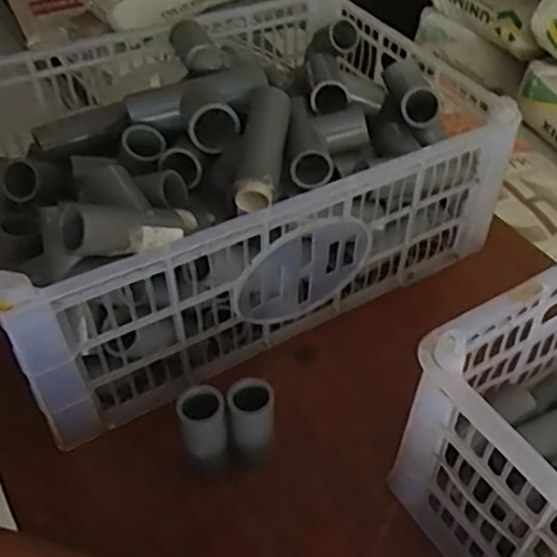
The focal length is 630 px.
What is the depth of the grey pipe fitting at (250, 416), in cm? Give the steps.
Edges: (250, 378), (250, 465)
True size ≈ 5.7 cm
Size in pixels = 465 - 378 = 87 px
Distance from the camera = focal length × true size / size in pixels = 630 × 5.7 / 87 = 41.3 cm
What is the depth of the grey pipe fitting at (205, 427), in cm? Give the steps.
Edges: (199, 385), (208, 471)
True size ≈ 5.6 cm
Size in pixels = √((208 - 199)² + (471 - 385)²) = 86 px
Distance from the camera = focal length × true size / size in pixels = 630 × 5.6 / 86 = 41.0 cm
